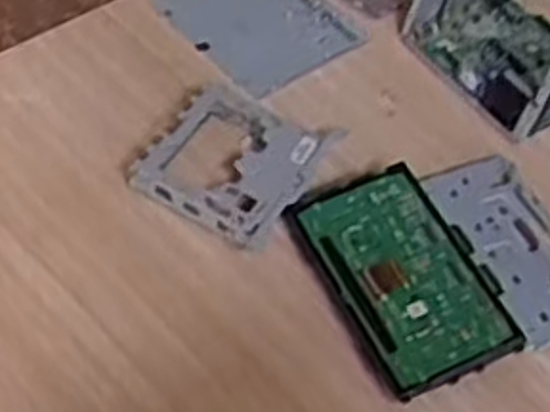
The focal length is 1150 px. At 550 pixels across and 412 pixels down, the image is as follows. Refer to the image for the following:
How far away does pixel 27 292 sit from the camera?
3.031 ft

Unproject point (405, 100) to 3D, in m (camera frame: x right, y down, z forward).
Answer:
(0.119, -0.096, 1.086)

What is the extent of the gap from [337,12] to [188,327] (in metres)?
0.379

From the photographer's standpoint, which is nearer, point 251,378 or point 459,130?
point 251,378

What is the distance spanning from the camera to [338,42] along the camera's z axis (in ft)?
3.653

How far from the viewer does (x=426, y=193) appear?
1025 millimetres

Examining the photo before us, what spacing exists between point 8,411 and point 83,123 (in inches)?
11.61

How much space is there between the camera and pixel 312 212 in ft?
3.254

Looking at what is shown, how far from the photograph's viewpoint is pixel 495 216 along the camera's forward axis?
1014mm

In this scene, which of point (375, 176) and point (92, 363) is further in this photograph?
point (375, 176)

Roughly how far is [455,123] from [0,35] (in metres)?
0.430

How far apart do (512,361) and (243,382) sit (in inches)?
8.54

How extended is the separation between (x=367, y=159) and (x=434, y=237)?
0.398ft

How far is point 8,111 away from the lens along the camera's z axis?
1.041 m

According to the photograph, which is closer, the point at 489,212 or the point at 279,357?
the point at 279,357

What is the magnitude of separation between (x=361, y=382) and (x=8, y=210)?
33.0cm

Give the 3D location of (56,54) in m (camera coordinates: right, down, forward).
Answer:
(-0.205, -0.142, 1.084)

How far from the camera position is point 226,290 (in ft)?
3.122

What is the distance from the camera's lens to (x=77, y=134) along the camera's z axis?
1.026m

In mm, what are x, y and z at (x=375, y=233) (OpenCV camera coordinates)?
(82, 23, 964)

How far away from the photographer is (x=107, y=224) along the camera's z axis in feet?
3.190
